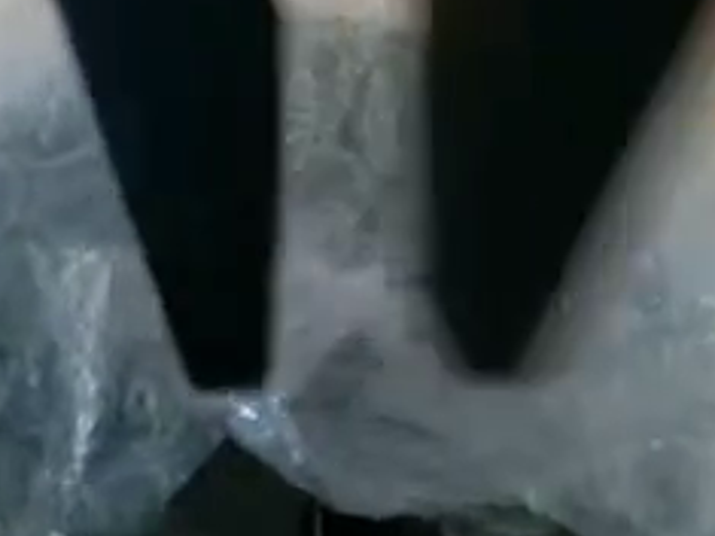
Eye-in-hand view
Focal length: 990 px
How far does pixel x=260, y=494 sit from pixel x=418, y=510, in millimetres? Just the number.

12

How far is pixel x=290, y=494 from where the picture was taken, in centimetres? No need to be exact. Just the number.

8

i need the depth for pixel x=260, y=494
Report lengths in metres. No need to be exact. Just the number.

0.07

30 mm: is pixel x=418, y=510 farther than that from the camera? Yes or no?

yes

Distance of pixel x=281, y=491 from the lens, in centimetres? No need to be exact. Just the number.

8

